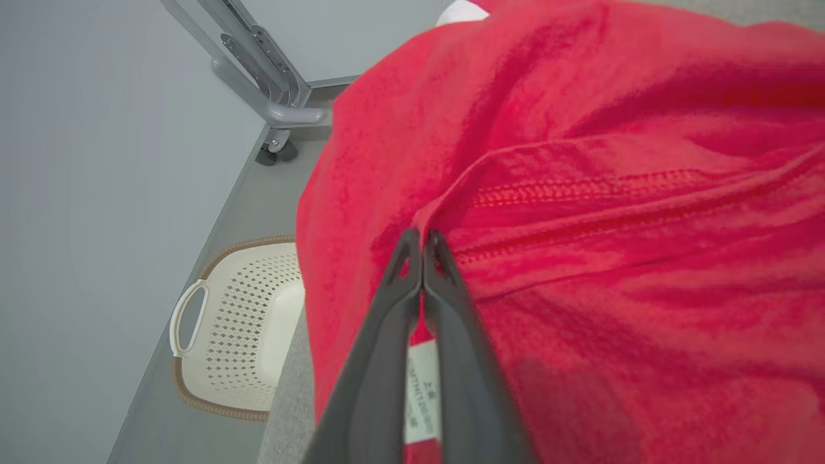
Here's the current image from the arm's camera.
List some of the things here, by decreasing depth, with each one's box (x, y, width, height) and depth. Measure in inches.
gray metal wheeled stand: [160, 0, 171, 166], 28.5 in
white plastic laundry basket: [170, 236, 134, 184], 20.8 in

